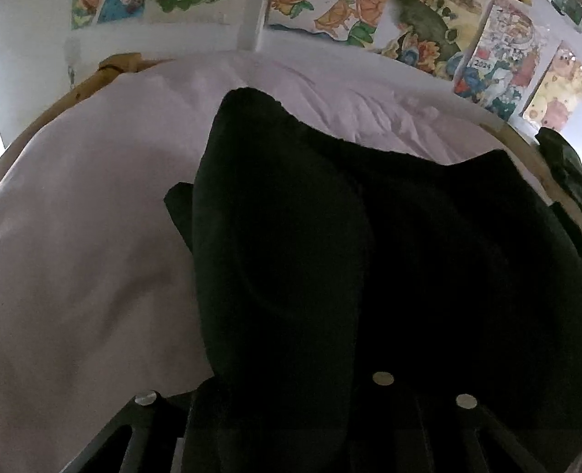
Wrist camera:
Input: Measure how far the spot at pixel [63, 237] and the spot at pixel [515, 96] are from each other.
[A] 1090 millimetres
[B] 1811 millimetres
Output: [A] 1090 millimetres
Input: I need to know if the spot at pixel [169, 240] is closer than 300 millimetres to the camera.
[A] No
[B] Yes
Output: [B] Yes
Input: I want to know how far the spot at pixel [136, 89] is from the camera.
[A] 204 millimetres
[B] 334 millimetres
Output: [B] 334 millimetres
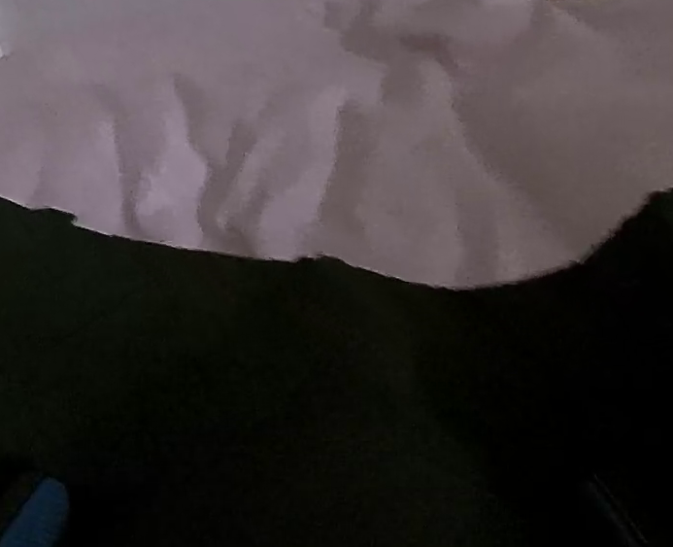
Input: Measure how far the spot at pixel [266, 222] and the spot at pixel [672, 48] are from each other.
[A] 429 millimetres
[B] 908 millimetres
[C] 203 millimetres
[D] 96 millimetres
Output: [C] 203 millimetres
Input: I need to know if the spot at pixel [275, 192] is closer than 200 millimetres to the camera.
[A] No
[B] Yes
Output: [A] No
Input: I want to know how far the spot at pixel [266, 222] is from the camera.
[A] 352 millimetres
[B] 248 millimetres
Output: [B] 248 millimetres
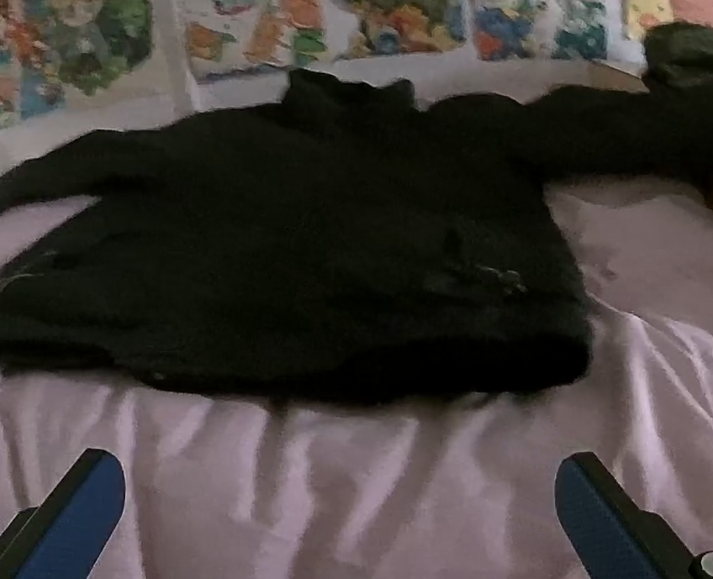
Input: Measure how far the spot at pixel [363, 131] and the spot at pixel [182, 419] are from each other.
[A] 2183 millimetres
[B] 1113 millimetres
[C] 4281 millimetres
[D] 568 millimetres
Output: [D] 568 millimetres
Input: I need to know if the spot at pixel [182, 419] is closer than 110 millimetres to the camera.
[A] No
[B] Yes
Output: [A] No
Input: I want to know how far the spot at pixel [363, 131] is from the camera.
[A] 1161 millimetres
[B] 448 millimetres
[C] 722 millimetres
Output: [C] 722 millimetres
